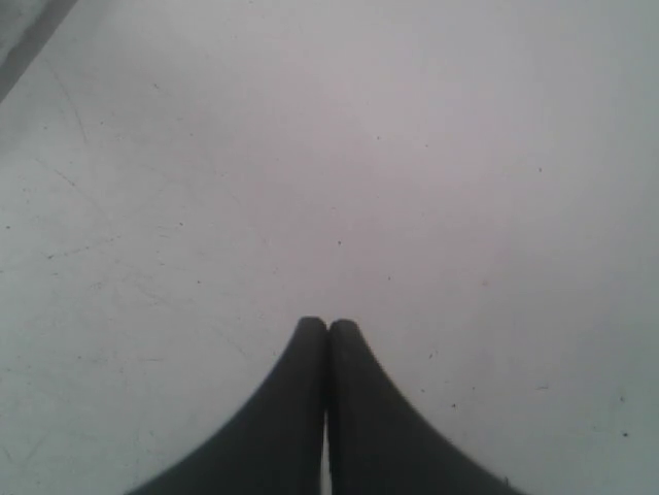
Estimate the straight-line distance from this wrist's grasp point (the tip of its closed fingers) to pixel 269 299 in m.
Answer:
0.154

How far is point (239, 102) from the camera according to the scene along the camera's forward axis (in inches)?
11.38

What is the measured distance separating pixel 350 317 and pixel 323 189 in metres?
0.073

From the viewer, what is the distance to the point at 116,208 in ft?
0.877

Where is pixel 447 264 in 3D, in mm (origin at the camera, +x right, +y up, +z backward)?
(68, -22, -291)

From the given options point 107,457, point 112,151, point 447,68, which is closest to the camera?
point 107,457

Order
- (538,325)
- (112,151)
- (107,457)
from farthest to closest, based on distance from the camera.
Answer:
(538,325)
(112,151)
(107,457)

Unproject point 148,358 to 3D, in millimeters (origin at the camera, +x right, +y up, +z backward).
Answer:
(-90, -66, -256)

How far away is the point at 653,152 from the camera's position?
0.328 meters

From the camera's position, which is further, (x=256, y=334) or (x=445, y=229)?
(x=445, y=229)

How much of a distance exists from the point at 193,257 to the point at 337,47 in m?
0.150

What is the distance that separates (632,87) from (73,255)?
353mm

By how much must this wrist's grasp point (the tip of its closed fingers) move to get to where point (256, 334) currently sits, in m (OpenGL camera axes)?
(-0.037, -0.025, -0.146)

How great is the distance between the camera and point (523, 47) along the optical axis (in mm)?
328

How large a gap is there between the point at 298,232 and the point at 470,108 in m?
0.132

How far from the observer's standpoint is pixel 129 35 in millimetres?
286

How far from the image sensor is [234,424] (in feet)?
0.244

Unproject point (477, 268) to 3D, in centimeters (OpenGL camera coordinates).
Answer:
(8.6, -2.4, -29.3)

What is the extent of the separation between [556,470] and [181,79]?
11.72 inches

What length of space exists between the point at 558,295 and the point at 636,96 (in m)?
0.146

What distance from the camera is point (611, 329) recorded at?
0.983 feet

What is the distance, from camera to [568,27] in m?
0.336

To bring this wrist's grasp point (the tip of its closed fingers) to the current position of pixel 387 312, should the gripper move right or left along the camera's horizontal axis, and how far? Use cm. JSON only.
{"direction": "right", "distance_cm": 3.4}

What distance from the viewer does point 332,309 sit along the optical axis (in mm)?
275

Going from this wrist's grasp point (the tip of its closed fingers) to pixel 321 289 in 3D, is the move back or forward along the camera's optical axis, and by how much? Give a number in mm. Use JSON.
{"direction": "forward", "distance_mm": 156}

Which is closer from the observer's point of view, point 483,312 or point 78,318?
point 78,318

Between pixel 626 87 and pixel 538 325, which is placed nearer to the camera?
pixel 538 325
